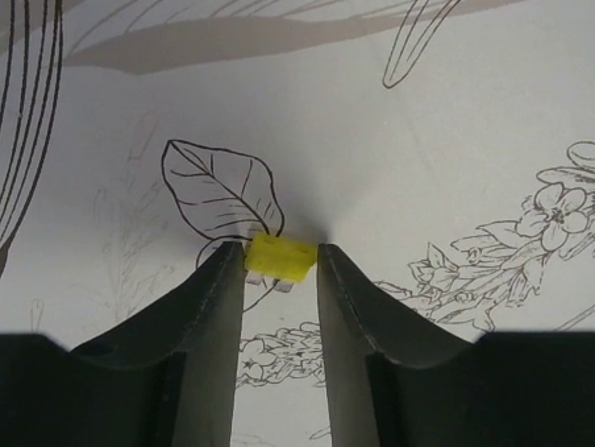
Quick one: depth of point (x=338, y=191)? Reply in plain English. The camera is 142 millimeters from point (x=338, y=191).
Can you tell me whether point (x=96, y=223) or point (x=50, y=96) is closer to the camera? Reply in plain English. Point (x=50, y=96) is closer to the camera.
Which sits closer to the camera, point (x=578, y=243) or point (x=41, y=172), in this frame? Reply in plain English. Point (x=41, y=172) is closer to the camera.
Has point (x=295, y=178) got more than 300 millimeters of space between it and the camera? Return a boolean. False
What is the direct line distance between point (x=50, y=96) and point (x=295, y=178)? Reply in plain English. They're about 65 millimeters apart.
What is the depth value of point (x=69, y=144)? Reply in plain English. Somewhere near 130 millimeters.
Judging from the image, how far is point (x=338, y=191) from point (x=96, y=223)? Reply in plain English. About 69 millimeters.
